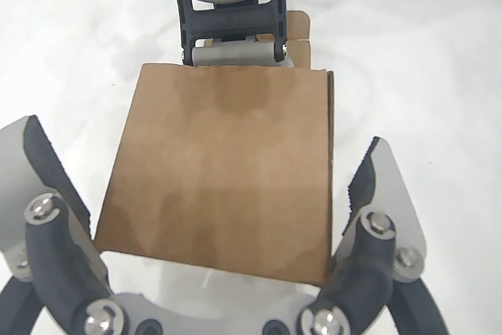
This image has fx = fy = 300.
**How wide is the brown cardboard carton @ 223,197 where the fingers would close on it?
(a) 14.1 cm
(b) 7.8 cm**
b

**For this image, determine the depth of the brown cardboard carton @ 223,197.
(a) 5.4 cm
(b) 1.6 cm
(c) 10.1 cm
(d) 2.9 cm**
c

